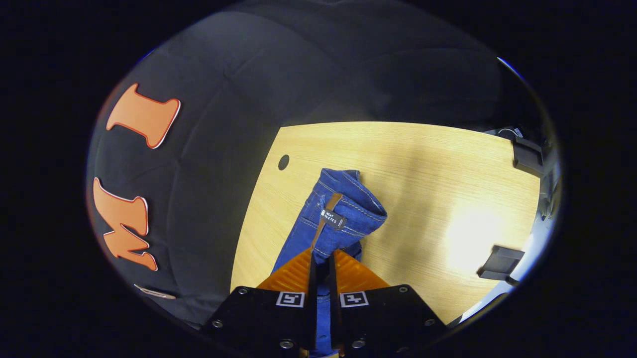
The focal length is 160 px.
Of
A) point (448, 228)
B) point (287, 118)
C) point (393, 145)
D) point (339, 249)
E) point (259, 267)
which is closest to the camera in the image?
point (339, 249)

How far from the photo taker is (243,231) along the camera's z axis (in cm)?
56.4

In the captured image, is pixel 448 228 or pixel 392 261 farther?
pixel 392 261

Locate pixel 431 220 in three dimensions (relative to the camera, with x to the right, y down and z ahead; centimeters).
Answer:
(16.3, 6.1, 18.6)

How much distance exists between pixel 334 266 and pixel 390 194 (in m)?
0.18

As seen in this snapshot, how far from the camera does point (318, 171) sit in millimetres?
378

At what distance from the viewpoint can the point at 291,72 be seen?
1.399 ft

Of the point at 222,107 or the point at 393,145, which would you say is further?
the point at 222,107

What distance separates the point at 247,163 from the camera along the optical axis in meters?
0.53

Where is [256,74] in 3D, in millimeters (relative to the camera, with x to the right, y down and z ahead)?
(-224, -431, 400)

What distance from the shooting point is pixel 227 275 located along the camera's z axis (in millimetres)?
556

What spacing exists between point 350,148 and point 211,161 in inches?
16.46

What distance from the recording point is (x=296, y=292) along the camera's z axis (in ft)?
0.24

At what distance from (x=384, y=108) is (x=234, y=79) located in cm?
64.3

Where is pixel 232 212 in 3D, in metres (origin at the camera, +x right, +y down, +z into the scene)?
(-0.333, 0.126, 0.530)

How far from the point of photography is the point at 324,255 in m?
0.12

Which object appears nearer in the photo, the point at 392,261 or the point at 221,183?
the point at 392,261

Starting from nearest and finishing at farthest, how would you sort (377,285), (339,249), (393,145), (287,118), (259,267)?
(377,285)
(339,249)
(393,145)
(259,267)
(287,118)

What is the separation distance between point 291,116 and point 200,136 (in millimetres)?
375

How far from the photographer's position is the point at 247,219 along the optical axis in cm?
55.9

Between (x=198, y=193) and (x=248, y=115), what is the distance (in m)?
0.34

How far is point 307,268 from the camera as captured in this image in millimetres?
104

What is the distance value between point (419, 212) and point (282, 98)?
606 mm
